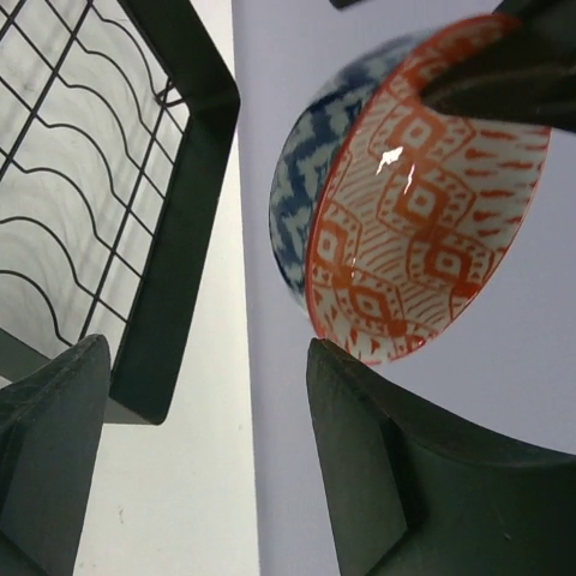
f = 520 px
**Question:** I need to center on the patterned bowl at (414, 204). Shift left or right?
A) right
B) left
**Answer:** A

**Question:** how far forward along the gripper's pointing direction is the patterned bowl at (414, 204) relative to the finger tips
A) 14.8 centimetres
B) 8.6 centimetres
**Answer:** B

